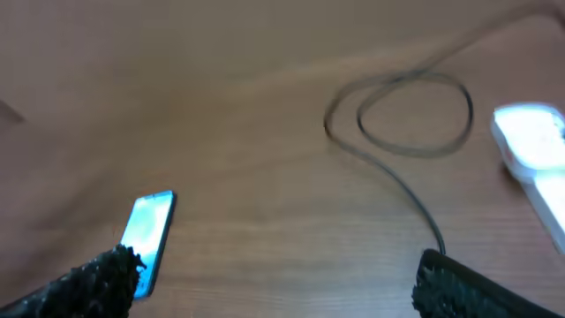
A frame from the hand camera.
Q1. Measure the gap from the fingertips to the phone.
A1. 0.384m

